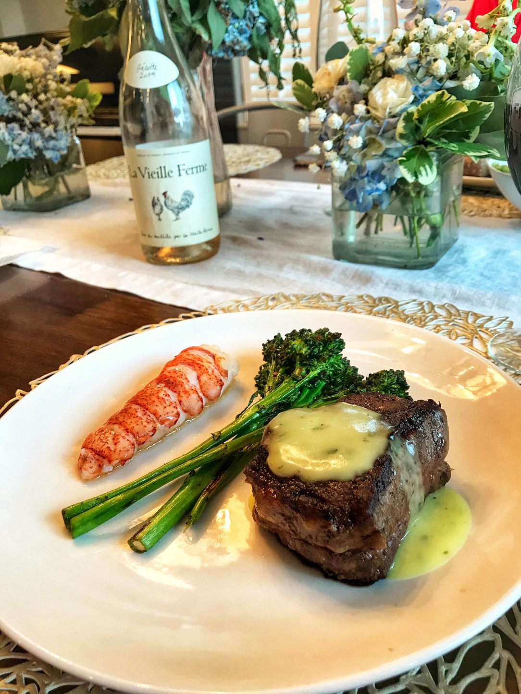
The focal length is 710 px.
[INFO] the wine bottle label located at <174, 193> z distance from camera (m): 0.568
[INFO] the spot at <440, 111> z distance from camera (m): 0.485
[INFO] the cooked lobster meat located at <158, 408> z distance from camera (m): 0.404
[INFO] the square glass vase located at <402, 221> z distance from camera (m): 0.561
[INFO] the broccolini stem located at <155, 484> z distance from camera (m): 0.360
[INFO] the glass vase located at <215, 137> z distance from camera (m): 0.683
